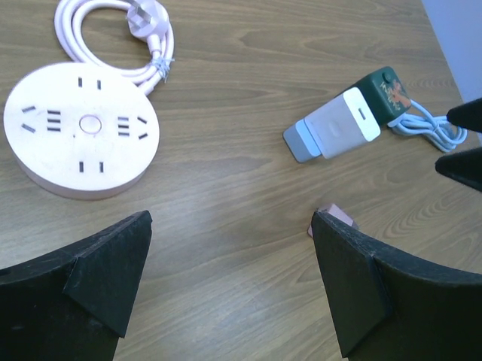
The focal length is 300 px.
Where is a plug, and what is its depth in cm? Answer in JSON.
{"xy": [147, 18], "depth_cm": 25.9}
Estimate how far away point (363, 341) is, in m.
0.091
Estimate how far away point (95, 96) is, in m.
0.219
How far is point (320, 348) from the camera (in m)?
0.293
